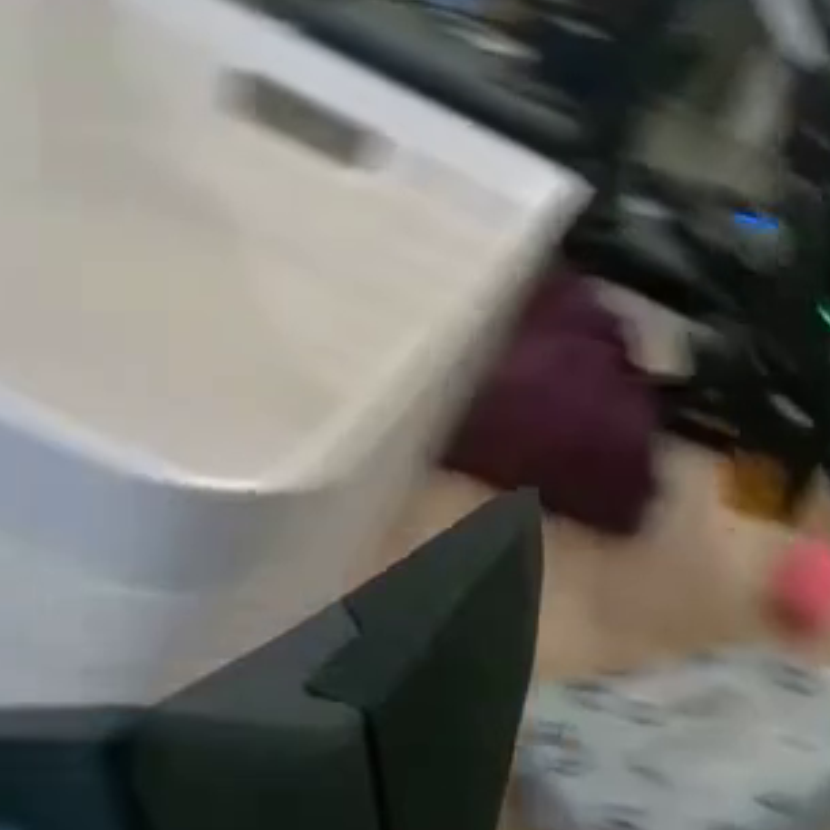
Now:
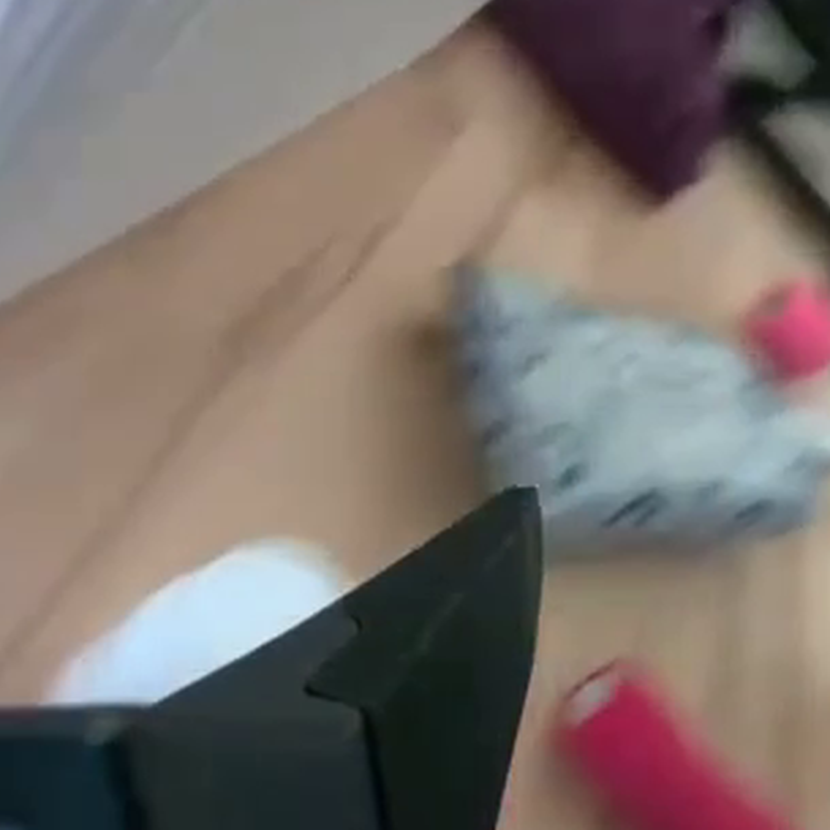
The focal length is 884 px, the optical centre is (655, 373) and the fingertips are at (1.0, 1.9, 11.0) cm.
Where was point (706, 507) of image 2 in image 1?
[789, 815]
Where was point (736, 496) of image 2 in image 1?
[816, 787]
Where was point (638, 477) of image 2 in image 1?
[710, 823]
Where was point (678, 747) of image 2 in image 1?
out of view
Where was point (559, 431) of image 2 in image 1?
[619, 815]
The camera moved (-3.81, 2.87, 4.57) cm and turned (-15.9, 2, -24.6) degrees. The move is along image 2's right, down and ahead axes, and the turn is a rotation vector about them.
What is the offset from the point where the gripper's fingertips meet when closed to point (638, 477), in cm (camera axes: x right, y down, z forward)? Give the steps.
Same point in image 1: (710, 823)
Lens distortion: small
Corrected for the turn = (710, 823) rotated by (15.9, -2, 24.6) degrees = (550, 531)
Disparity in x = 550 − 638 = -88 px
Pixels from centre = 550 − 655 = -105 px
Depth = (focal length × move right − pixels from centre × move ahead) / disparity = (884 × (-3.81) − (-105) × 4.57) / (-88) = (-3368.04 − (-479.85)) / (-88) = -2888.19 / (-88) = 32.8 cm
Right of the camera = (x − centre x) × depth / focal length = (638 − 655) × 32.8 / 884 = -0.6 cm
Down from the camera = (y − centre y) × depth / focal length = (477 − 373) × 32.8 / 884 = 3.9 cm
From the fingertips = (right, down, depth) − fingertips = (-0.6, 3.9, 32.8) − (1.0, 1.9, 11.0) = (-1.6, 2.0, 21.8) cm
Between the fingers? no
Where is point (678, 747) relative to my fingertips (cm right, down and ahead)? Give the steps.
Same point in image 1: out of view, so can't triangulate
Estimated depth ≈ 29.9 cm
Right of the camera = (x − centre x) × depth / focal length = (678 − 655) × 29.9 / 884 = 0.8 cm
Down from the camera = (y − centre y) × depth / focal length = (747 − 373) × 29.9 / 884 = 12.7 cm
From the fingertips = (right, down, depth) − fingertips = (0.8, 12.7, 29.9) − (1.0, 1.9, 11.0) = (-0.2, 10.8, 18.9) cm
Between the fingers? no
